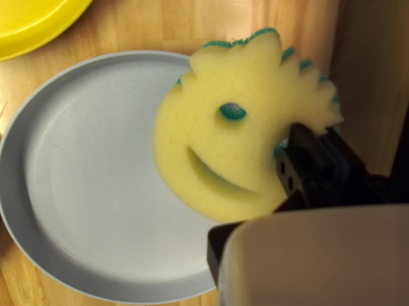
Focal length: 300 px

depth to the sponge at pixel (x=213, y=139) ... 150 mm
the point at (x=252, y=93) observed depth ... 141 mm
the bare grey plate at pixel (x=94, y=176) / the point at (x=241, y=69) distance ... 182 mm
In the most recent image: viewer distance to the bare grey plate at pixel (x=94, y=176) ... 264 mm
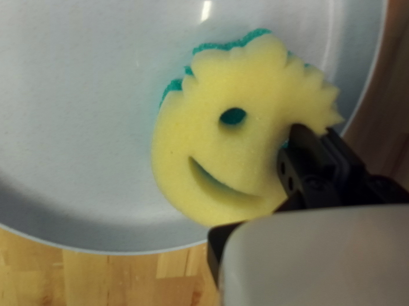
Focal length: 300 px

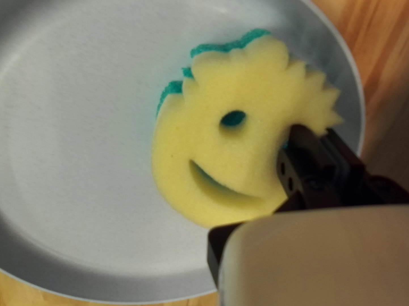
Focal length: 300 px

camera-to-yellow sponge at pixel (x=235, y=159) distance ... 153 mm
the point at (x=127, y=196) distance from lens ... 207 mm
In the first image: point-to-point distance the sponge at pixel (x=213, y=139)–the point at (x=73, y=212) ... 189 mm
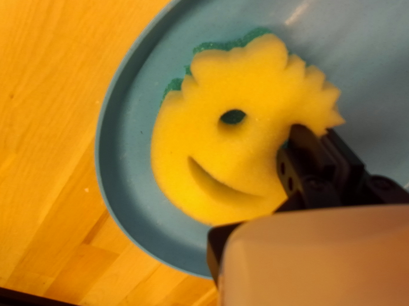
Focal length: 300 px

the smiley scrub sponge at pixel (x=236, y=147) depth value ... 152 mm
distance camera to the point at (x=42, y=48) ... 153 mm
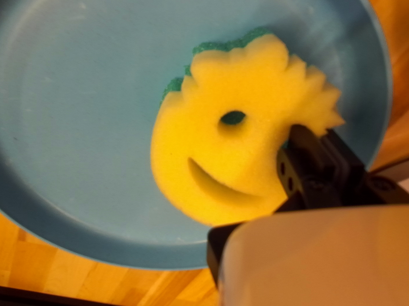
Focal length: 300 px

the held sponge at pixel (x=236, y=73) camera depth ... 135 mm
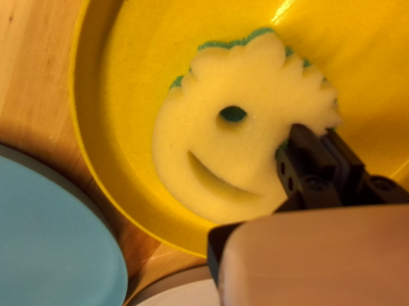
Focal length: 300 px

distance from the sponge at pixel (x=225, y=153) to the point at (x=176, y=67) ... 59 mm
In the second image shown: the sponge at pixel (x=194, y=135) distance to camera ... 148 mm
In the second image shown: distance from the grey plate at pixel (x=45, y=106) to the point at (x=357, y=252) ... 158 mm
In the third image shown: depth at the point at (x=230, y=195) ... 169 mm
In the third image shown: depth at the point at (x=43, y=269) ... 217 mm
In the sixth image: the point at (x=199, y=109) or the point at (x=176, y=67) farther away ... the point at (x=176, y=67)
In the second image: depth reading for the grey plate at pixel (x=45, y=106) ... 160 mm
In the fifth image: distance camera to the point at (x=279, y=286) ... 65 mm
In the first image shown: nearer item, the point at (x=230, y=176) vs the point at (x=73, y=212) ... the point at (x=230, y=176)
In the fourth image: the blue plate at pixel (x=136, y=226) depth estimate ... 217 mm
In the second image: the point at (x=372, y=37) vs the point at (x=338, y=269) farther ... the point at (x=372, y=37)
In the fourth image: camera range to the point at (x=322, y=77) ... 140 mm
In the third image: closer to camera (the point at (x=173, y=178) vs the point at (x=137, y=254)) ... the point at (x=173, y=178)
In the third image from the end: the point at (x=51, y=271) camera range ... 261 mm
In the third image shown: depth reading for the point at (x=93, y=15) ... 140 mm
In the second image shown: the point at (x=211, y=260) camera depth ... 97 mm
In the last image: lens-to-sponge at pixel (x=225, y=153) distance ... 154 mm
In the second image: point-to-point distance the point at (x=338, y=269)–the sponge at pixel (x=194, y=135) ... 94 mm
